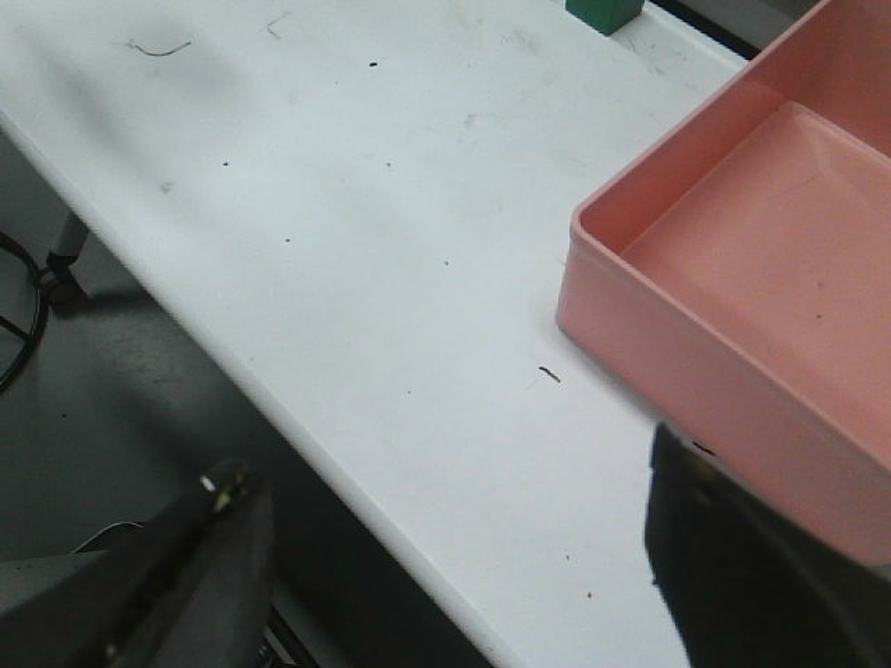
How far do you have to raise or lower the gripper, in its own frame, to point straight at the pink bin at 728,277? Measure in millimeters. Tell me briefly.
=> Shift 65 mm down.
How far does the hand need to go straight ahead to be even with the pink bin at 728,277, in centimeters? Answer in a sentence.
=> The along-axis distance from the fingertips to the pink bin at 728,277 works out to 34.2 cm.
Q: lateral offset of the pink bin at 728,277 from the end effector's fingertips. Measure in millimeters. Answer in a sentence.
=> Relative to the jaws, the side-to-side position of the pink bin at 728,277 is 185 mm right.
